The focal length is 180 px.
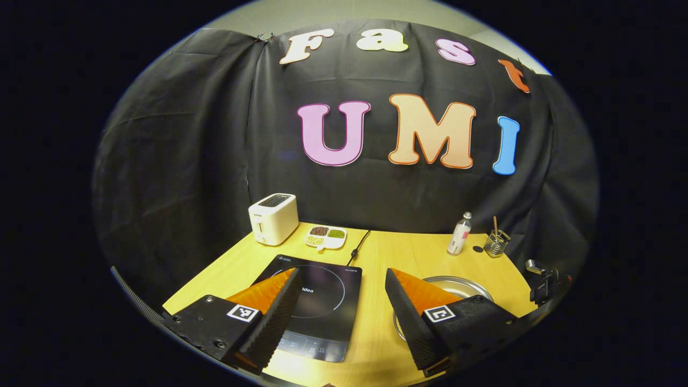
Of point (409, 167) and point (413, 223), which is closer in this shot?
point (409, 167)

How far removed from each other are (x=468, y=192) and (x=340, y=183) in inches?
21.18

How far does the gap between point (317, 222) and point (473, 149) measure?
2.497ft

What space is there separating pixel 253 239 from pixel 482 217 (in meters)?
1.006

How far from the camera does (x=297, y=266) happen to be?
425 mm

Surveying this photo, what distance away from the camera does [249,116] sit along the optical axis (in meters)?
0.661

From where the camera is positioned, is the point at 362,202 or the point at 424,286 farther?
the point at 362,202

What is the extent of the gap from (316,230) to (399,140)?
520mm

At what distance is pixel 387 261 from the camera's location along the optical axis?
0.527 m

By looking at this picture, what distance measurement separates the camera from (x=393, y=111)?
532 millimetres

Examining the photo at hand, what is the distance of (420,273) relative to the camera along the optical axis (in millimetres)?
452

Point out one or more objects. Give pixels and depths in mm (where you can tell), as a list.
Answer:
- small divided dish (325, 237): 647 mm
- white toaster (273, 217): 544 mm
- glass holder (495, 244)
- cooktop (317, 301): 316 mm
- pot (456, 284): 316 mm
- bottle (458, 235): 494 mm

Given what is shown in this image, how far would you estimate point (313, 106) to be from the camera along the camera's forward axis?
59.5 cm

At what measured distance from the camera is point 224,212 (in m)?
0.701

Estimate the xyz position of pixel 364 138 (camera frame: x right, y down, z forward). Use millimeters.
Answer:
(73, -246, 595)

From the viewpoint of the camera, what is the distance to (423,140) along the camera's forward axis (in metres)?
0.536

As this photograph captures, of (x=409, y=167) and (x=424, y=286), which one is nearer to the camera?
(x=424, y=286)

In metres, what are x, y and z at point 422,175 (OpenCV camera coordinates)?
(0.293, -0.093, 0.599)
